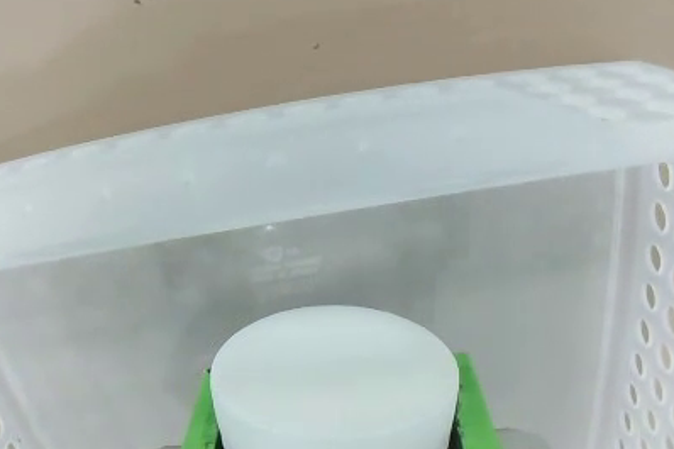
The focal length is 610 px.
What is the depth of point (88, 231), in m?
0.069
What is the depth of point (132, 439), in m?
0.182
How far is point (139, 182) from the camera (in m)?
0.067
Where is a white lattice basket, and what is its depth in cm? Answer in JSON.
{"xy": [647, 288], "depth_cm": 15.9}
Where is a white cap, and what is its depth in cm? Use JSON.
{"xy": [336, 397], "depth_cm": 11.8}
